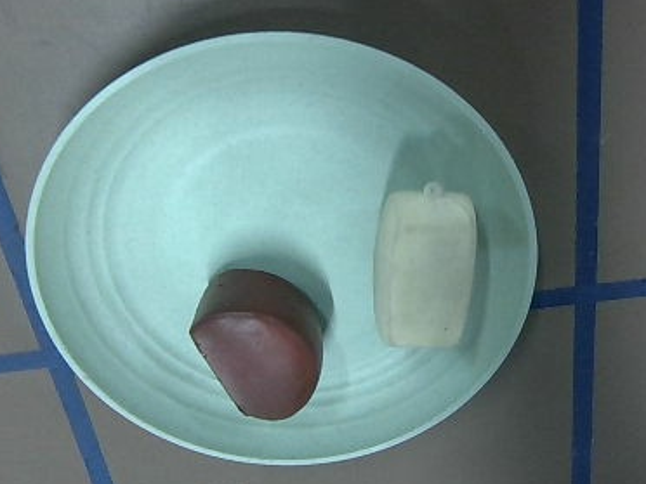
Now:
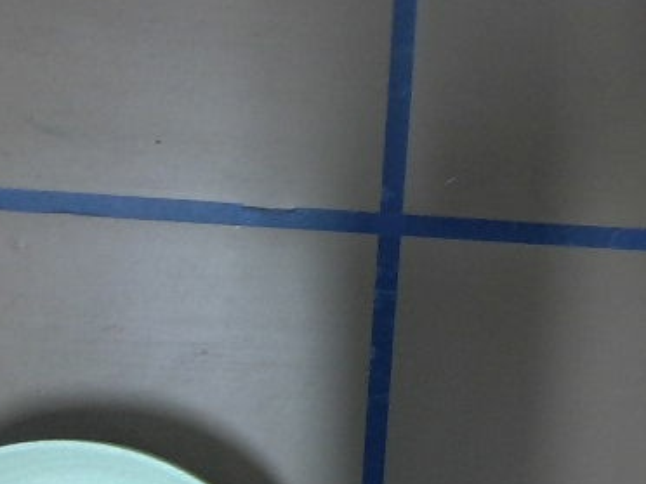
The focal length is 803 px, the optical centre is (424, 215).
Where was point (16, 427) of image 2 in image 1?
[164, 45]
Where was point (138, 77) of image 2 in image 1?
out of view
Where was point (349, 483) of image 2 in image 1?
[567, 54]
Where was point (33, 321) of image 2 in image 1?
out of view
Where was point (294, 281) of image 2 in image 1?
out of view
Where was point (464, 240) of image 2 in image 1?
out of view
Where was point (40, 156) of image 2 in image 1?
out of view
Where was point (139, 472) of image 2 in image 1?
[325, 72]
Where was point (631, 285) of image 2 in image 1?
out of view
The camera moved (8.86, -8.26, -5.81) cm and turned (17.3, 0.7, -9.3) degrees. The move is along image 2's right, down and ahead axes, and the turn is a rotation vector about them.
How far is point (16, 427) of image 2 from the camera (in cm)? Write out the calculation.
Match in image 1: (164, 45)
Lens distortion: small
With the camera's turn undone = (164, 45) rotated by (-17.3, -0.7, 9.3) degrees = (171, 249)
Shift in y = 249 - 427 = -178 px
Pixels from centre = 249 - 215 = 34 px
Depth = (focal length * move down - pixels from centre * move ahead) / shift = (803 * (-8.26) - 34 * (-5.81)) / (-178) = (-6632.78 - (-197.54)) / (-178) = -6435.24 / (-178) = 36.2 cm
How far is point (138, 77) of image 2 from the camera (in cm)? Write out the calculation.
Match in image 1: out of view, so can't triangulate
Depth by eye ~ 33.4 cm
